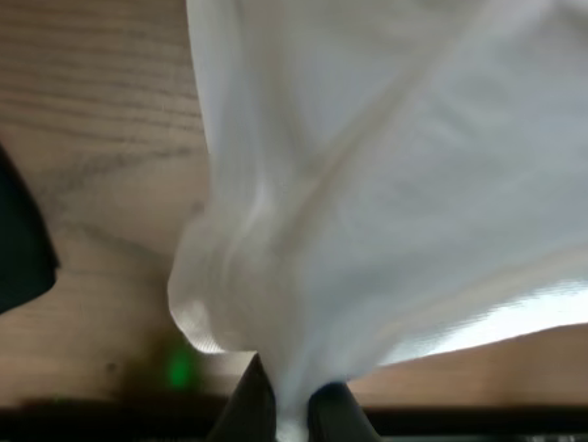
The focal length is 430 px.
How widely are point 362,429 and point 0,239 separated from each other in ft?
0.679

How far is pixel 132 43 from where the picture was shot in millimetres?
173

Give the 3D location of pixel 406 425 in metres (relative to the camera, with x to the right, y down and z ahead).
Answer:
(0.083, 0.150, 0.312)

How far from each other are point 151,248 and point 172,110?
77 mm

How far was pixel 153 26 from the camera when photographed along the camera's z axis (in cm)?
17.0

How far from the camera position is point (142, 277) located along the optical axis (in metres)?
0.236

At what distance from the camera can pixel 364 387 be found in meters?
0.303

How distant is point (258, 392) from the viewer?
0.234 ft

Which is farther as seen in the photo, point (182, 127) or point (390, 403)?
point (390, 403)

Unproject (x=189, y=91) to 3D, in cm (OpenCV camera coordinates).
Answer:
(-4.6, -5.6, 18.4)

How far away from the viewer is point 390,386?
0.304 metres

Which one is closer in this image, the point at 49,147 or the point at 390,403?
the point at 49,147

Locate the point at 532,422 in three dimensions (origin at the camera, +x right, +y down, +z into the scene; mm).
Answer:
(186, 158, 330)

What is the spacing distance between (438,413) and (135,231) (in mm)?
259

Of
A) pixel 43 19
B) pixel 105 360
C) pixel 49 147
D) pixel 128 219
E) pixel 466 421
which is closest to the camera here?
pixel 43 19

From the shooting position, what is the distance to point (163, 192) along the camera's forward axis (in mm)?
209

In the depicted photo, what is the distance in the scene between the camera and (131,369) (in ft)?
0.901

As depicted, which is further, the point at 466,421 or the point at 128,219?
the point at 466,421

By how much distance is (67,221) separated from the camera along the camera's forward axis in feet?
0.700

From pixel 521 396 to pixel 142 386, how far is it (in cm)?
28.0

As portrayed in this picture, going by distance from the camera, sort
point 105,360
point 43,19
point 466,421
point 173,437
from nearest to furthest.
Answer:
point 43,19
point 105,360
point 173,437
point 466,421

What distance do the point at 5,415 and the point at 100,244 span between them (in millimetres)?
170
